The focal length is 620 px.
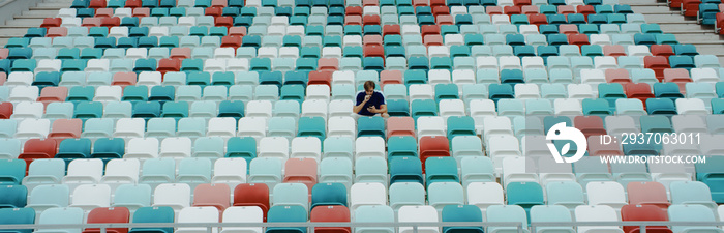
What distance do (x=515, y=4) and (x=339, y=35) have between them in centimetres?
403

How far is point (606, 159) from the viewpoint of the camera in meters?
6.94

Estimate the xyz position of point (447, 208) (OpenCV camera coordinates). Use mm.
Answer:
(782, 844, 5699)

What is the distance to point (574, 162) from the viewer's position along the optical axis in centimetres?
695

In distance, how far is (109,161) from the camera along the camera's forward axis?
7.12m

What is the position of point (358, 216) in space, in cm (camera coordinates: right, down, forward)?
(-3, 91, 564)

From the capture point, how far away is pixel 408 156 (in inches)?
273

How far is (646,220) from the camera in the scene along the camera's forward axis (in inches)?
220

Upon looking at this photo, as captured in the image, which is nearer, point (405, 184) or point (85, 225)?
point (85, 225)

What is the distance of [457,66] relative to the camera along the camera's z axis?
1000 centimetres

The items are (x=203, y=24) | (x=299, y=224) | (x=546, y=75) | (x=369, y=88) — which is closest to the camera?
(x=299, y=224)

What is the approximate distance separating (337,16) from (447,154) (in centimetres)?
594

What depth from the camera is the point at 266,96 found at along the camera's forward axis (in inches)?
351

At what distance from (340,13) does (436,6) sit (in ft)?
6.69

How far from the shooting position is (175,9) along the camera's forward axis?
41.3 ft

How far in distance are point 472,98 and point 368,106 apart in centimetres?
174

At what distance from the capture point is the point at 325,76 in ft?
31.2

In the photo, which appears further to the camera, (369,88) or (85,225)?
(369,88)

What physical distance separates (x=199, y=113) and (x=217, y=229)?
3.11 metres

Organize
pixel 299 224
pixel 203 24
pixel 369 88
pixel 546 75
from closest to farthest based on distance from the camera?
pixel 299 224 → pixel 369 88 → pixel 546 75 → pixel 203 24

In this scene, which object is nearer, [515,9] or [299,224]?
[299,224]

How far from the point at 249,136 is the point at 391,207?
2.44 metres

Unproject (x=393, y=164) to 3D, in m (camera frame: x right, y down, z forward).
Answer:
(0.34, 0.51, 6.70)
